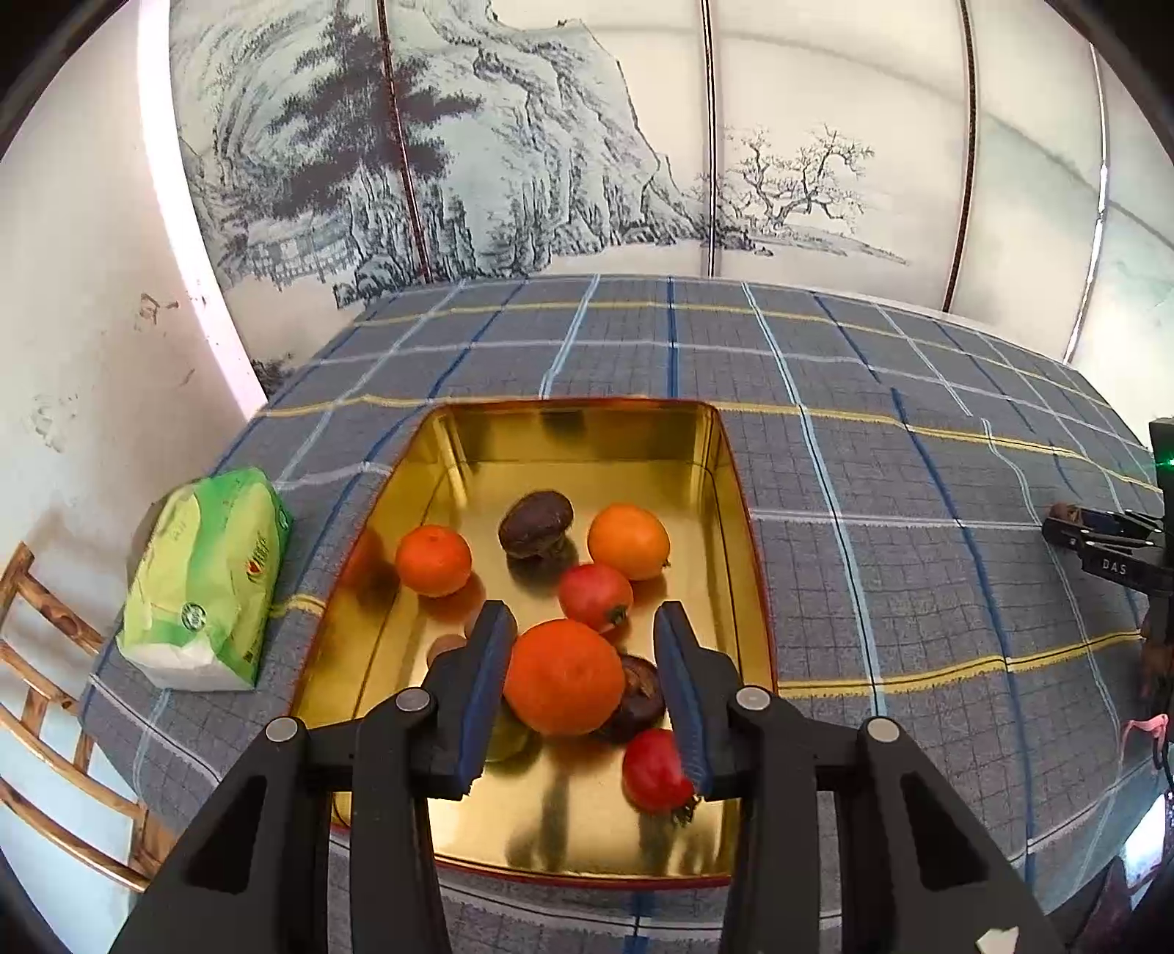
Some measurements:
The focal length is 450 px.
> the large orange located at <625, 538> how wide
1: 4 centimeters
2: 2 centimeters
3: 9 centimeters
1: 4 centimeters
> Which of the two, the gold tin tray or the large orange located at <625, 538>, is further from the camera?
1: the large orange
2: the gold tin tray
1: the large orange
